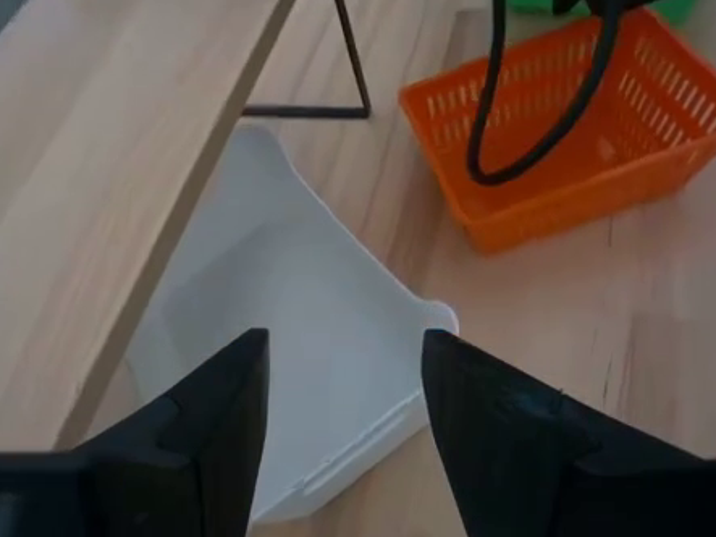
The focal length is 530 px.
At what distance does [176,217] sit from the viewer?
0.202m

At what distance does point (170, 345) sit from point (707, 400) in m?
0.302

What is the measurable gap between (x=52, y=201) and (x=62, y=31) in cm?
13.5

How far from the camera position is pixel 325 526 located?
0.269 m

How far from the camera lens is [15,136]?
0.804ft

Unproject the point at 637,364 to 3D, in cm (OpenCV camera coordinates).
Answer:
(14.1, 4.9, 28.0)

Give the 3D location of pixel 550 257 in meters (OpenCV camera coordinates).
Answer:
(0.111, -0.006, 0.318)

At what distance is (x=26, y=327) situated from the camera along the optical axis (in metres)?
0.183

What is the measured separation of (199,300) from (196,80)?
0.165 m

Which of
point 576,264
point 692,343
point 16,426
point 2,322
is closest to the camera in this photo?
point 16,426

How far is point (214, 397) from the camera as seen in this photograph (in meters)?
0.072

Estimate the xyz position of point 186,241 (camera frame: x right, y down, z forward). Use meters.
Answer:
(-0.129, -0.020, 0.383)

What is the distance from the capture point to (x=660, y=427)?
0.865ft

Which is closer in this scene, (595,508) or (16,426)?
(595,508)

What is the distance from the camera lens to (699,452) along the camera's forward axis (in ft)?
0.840

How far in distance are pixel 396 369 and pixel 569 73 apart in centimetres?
22.0

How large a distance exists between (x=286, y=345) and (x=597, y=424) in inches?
10.46

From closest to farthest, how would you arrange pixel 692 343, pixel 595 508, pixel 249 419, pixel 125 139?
pixel 595 508 < pixel 249 419 < pixel 125 139 < pixel 692 343

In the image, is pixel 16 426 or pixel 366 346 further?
pixel 366 346

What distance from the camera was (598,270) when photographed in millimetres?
308

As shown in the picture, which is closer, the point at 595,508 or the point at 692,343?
the point at 595,508

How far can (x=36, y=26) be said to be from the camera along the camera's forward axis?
0.972 ft

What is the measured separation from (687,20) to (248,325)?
37.1cm
